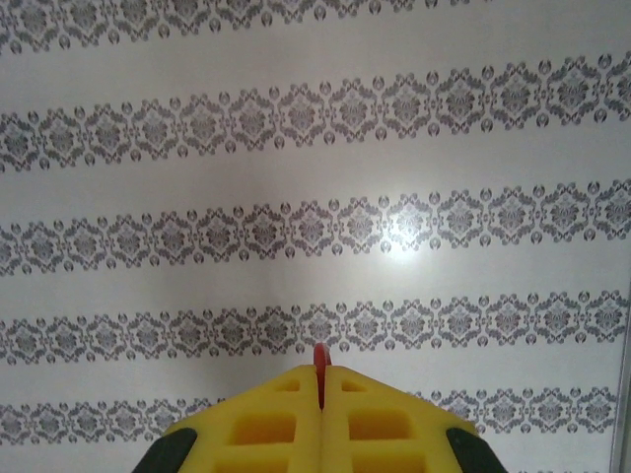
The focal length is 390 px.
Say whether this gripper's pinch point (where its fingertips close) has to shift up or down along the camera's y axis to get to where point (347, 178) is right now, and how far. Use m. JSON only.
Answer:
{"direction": "up", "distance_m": 0.109}

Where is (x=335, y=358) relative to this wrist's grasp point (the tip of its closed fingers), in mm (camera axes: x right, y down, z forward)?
(26, 122, 424)

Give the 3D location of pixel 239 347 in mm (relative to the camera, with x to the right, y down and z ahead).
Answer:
(-104, 144, 524)

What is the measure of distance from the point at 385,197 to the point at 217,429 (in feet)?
1.377

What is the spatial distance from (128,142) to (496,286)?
0.483 metres

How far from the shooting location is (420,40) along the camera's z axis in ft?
1.376

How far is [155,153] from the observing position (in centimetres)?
46.8

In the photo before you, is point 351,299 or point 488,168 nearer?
point 488,168

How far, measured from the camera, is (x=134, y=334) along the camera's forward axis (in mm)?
529

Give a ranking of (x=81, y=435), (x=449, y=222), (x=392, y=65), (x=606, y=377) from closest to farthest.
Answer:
(x=392, y=65) < (x=449, y=222) < (x=606, y=377) < (x=81, y=435)

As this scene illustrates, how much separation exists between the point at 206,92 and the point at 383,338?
0.373 m

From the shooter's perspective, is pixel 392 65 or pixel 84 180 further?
pixel 84 180

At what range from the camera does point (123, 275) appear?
0.509m

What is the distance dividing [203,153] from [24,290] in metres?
0.319

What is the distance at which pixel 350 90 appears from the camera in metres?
0.437

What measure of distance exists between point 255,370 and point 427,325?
23.8cm

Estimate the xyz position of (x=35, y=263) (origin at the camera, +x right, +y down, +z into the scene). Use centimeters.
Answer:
(-37.3, 3.0, 51.1)

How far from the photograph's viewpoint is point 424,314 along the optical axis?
0.494 metres

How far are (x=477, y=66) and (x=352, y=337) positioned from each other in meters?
0.354

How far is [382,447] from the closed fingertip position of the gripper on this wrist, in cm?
3.5

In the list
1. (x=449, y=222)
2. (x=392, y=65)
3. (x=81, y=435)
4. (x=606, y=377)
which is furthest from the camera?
(x=81, y=435)

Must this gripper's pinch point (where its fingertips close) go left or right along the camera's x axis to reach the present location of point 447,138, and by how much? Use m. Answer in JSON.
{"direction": "right", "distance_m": 0.149}

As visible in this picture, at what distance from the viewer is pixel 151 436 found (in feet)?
1.865

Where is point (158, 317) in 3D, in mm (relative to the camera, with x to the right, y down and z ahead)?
(-212, 104, 521)

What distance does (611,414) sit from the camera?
0.506m

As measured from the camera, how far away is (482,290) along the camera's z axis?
1.575 ft

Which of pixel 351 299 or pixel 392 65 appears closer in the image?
pixel 392 65
